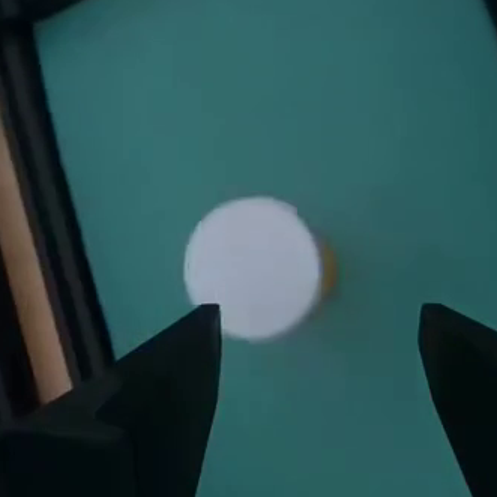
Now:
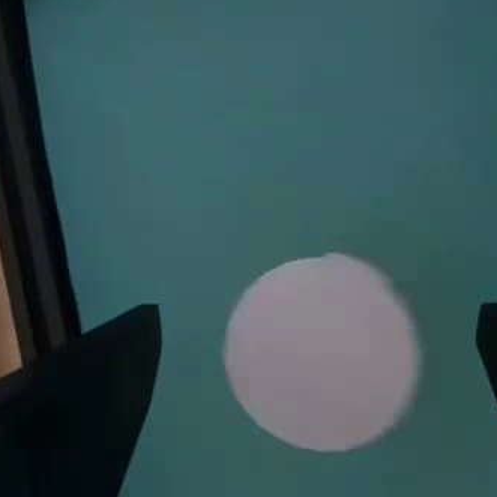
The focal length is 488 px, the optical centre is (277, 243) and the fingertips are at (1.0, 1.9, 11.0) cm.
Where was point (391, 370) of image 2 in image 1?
[299, 272]
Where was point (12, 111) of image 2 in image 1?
[35, 135]
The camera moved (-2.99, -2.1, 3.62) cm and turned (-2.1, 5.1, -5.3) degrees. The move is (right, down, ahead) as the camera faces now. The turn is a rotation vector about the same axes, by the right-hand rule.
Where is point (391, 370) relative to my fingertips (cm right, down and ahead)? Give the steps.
In image 1: (299, 272)
Lens distortion: small
Without the rotation = (299, 272) rotated by (2.1, -5.1, 5.3) degrees = (254, 254)
Shift in x = 254 - 391 = -137 px
Pixels from centre = 254 - 277 = -23 px
Depth = (focal length * move right - pixels from centre * move ahead) / shift = (488 * (-2.99) - (-23) * 3.62) / (-137) = (-1459.12 - (-83.26)) / (-137) = -1375.86 / (-137) = 10.0 cm
Right of the camera = (x - centre x) * depth / focal length = (391 - 277) * 10.0 / 488 = 2.3 cm
Down from the camera = (y - centre y) * depth / focal length = (370 - 243) * 10.0 / 488 = 2.6 cm
From the fingertips = (right, down, depth) - fingertips = (2.3, 2.6, 10.0) - (1.0, 1.9, 11.0) = (1.3, 0.7, -1.0) cm
Between the fingers? yes
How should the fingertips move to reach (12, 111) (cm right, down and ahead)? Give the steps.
In image 1: (35, 135)
Lens distortion: small
Without the rotation = (35, 135) rotated by (2.1, -5.1, 5.3) degrees = (-12, 85)
Shift in y = 85 - 111 = -26 px
Pixels from centre = 85 - 243 = -158 px
Depth = (focal length * move down - pixels from centre * move ahead) / shift = (488 * (-2.1) - (-158) * 3.62) / (-26) = (-1024.8 - (-571.96)) / (-26) = -452.84 / (-26) = 17.4 cm
Right of the camera = (x - centre x) * depth / focal length = (12 - 277) * 17.4 / 488 = -9.4 cm
Down from the camera = (y - centre y) * depth / focal length = (111 - 243) * 17.4 / 488 = -4.7 cm
From the fingertips = (right, down, depth) - fingertips = (-9.4, -4.7, 17.4) - (1.0, 1.9, 11.0) = (-10.4, -6.6, 6.4) cm
Between the fingers? no
